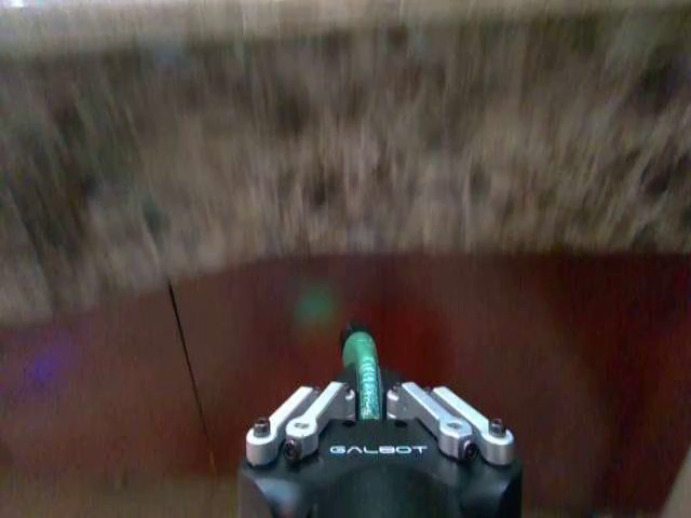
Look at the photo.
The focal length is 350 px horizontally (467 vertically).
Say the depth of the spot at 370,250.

423 mm.

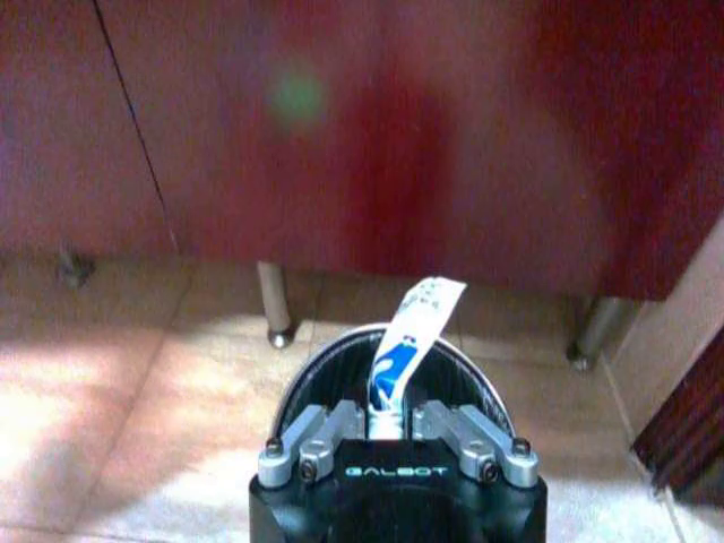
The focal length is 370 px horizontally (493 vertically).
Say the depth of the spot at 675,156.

431 mm.

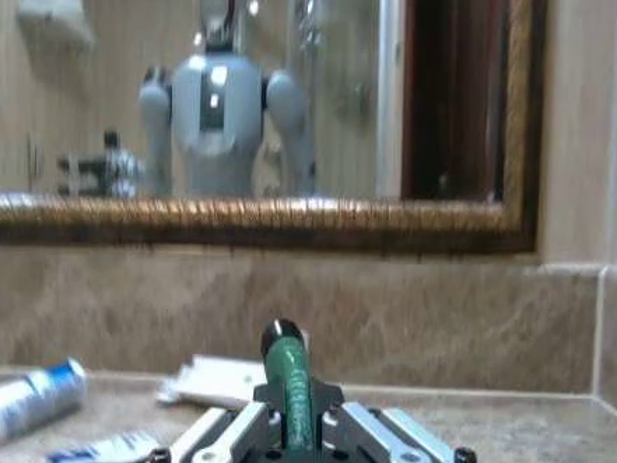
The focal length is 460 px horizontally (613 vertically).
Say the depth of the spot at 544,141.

587 mm.

